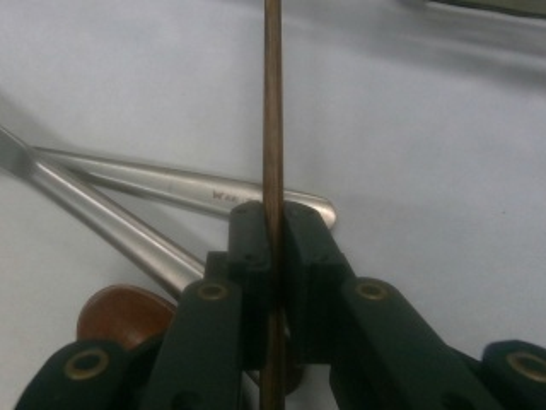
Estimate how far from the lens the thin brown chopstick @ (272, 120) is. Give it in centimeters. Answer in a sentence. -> From the viewpoint of this photo, the thin brown chopstick @ (272, 120) is 12.1cm away.
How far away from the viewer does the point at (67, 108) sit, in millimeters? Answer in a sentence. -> Seen from the camera, the point at (67, 108) lies at a depth of 132mm.
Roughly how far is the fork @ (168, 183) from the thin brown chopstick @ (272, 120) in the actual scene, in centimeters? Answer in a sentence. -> The distance separating the fork @ (168, 183) and the thin brown chopstick @ (272, 120) is roughly 4.0cm.
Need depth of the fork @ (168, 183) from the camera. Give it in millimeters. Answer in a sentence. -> The distance from the camera to the fork @ (168, 183) is 119mm.
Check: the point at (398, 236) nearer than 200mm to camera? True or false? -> True
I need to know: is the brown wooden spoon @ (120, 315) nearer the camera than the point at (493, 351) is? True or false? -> False
